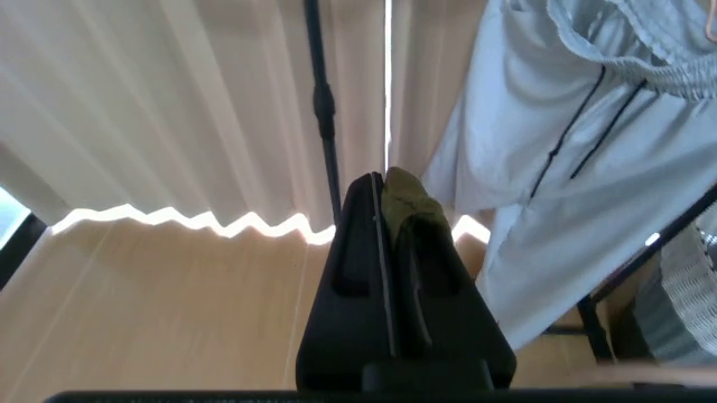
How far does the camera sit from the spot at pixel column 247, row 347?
116.9 cm

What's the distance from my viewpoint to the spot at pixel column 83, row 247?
145.4 cm

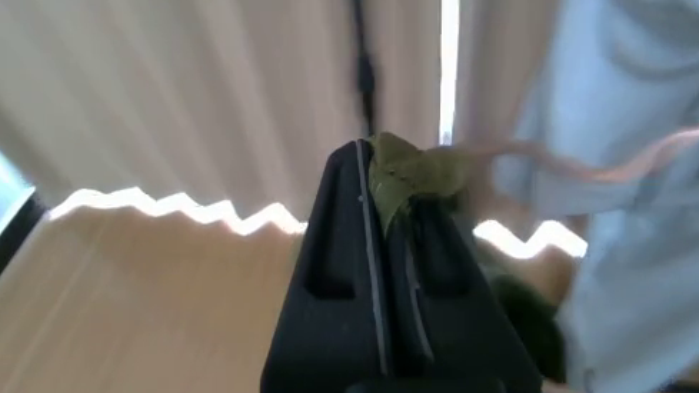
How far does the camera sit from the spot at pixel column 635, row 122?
57.6 cm

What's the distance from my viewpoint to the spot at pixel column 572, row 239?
126.4 cm

